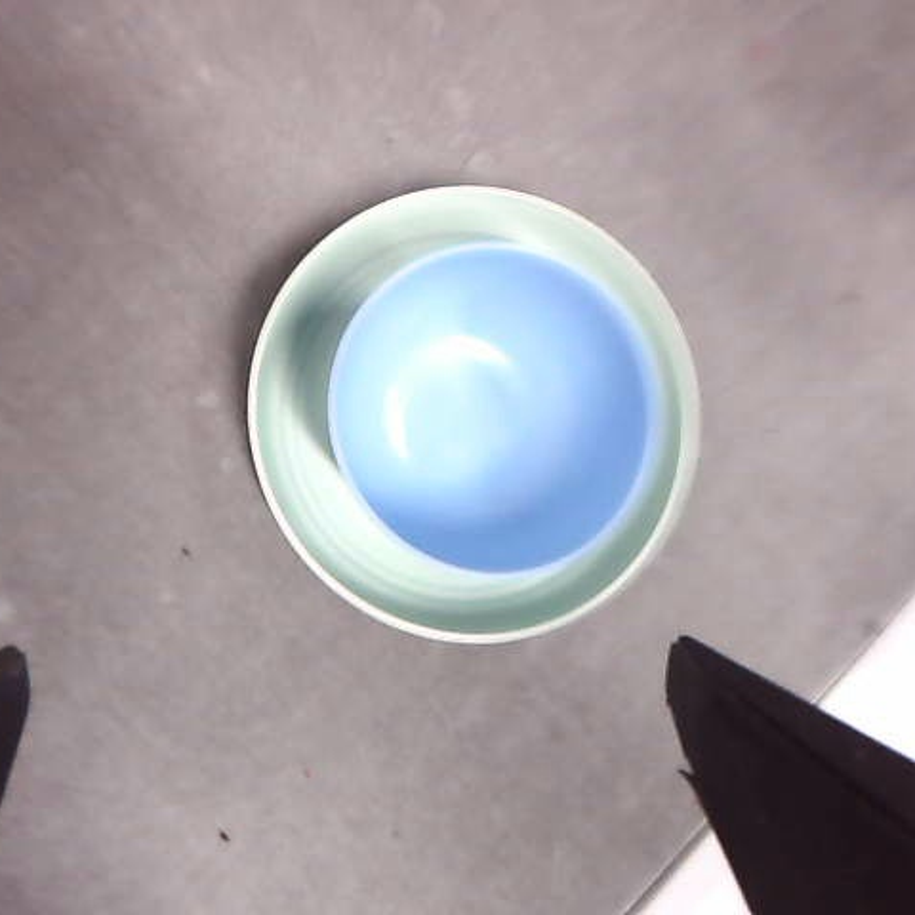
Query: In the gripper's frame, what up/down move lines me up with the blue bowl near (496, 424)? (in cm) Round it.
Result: The gripper should go 5 centimetres down.
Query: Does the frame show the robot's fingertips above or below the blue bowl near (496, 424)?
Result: The robot's fingertips appear below the blue bowl near (496, 424) in the frame.
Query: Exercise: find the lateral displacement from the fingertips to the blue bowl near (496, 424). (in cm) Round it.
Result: Something like 7 centimetres to the right.
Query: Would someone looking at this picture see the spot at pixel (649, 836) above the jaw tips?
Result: No.
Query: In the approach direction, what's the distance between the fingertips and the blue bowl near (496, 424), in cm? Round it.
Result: That'd be 28 centimetres.
